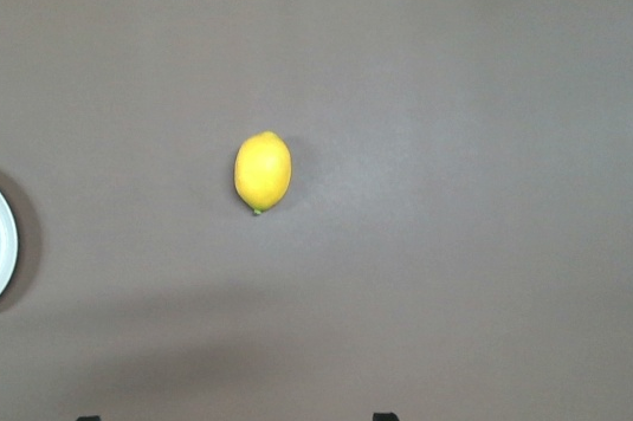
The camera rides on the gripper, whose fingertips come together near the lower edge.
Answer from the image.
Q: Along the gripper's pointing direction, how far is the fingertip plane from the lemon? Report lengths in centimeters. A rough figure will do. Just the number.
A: 35
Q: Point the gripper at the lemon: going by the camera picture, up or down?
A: up
